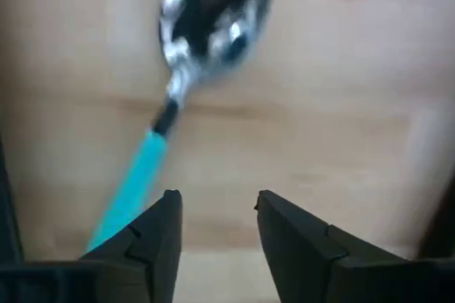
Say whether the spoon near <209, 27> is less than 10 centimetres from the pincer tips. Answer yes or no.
Yes

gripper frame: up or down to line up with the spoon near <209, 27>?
Up

